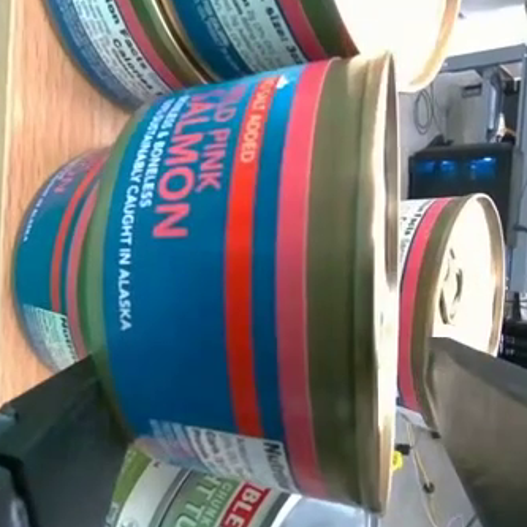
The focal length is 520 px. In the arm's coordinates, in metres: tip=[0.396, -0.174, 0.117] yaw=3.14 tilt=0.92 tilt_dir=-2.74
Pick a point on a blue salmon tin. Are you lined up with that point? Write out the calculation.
Blue salmon tin: pixel (242, 280)
Going straight down, the gripper lands at: (6, 321)
Offset right in the image ≈ -0.031 m, ignoring height (the point only appears right of the landing spot because of the viewpoint)
Offset up in the image ≈ 0.020 m
Image right, in the arm's axes = (cos(yaw), sin(yaw)) = (cos(3.14), sin(3.14)) = (-1.000, 0.002)
Image up, in the arm's axes = (-sin(yaw), cos(yaw)) = (-0.002, -1.000)
Move = offset right × image right + offset up × image up = -0.031 × (-1.000, 0.002) + 0.020 × (-0.002, -1.000) = (0.031, -0.020) m
Target = tip + move = (0.396, -0.174) + (0.031, -0.020) = (0.427, -0.194) m
Length of the move = √(0.031² + (-0.020)²) = 0.037 m
Lined up (within 0.02 m)? 0.037 ≥ 0.02, so no
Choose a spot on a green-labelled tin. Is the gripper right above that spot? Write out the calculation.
Green-labelled tin: pixel (227, 526)
Going straight down, the gripper lands at: (6, 321)
Offset right in the image ≈ 0.008 m
Offset up in the image ≈ -0.044 m
Image right, in the arm's axes = (cos(yaw), sin(yaw)) = (cos(3.14), sin(3.14)) = (-1.000, 0.002)
Image up, in the arm's axes = (-sin(yaw), cos(yaw)) = (-0.002, -1.000)
Move = offset right × image right + offset up × image up = 0.008 × (-1.000, 0.002) + (-0.044) × (-0.002, -1.000) = (-0.008, 0.044) m
Target = tip + move = (0.396, -0.174) + (-0.008, 0.044) = (0.388, -0.130) m
Length of the move = √((-0.008)² + 0.044²) = 0.045 m
Lined up (within 0.02 m)? 0.045 ≥ 0.02, so no
